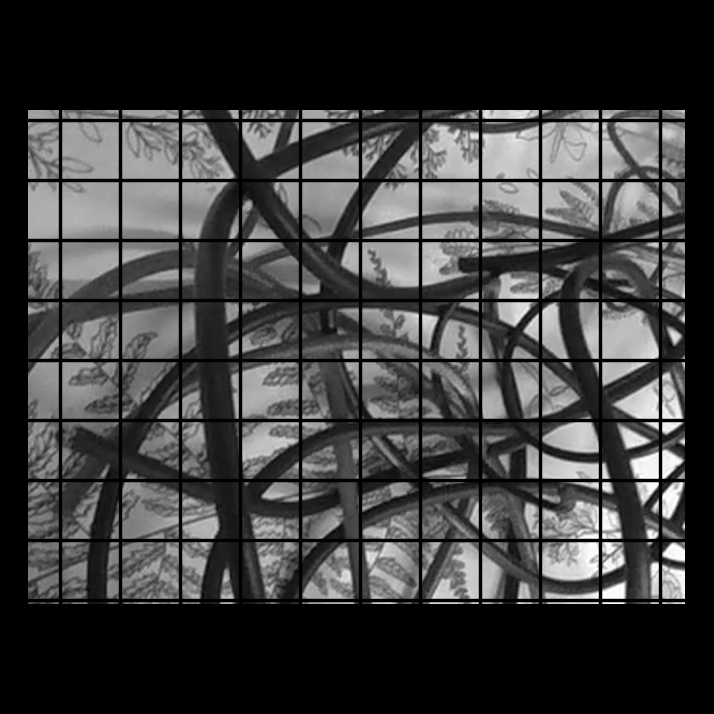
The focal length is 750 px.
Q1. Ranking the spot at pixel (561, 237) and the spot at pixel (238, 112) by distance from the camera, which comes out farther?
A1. The spot at pixel (561, 237), by depth.

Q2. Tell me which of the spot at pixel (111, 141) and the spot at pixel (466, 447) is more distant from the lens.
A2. Probably the spot at pixel (466, 447).

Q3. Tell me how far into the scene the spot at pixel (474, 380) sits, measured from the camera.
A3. It's 173 millimeters away.

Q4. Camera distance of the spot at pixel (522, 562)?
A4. Estimated at 164 millimeters.

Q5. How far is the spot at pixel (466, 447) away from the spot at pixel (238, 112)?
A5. Estimated: 81 millimeters.

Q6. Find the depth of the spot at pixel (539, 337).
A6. That's 188 millimeters.

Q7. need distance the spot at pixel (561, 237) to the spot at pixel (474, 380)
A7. Straight line: 49 millimeters.

